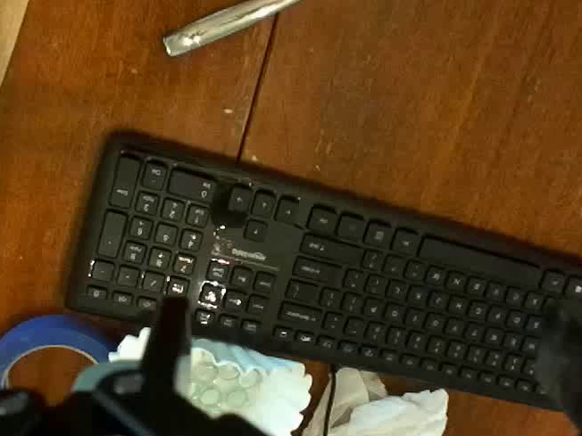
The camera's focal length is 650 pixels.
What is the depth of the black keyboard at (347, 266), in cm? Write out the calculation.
True span: about 13.4 cm
Opposite edges: (322, 360), (366, 201)
Span in the image = sqrt((366 - 322)^2 + (360 - 201)^2) = 165 px
Distance = focal length * true span / span in the image = 650 * 13.4 / 165 = 52.8 cm
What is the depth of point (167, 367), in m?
0.13
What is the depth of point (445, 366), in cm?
55.4
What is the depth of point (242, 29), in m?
0.46
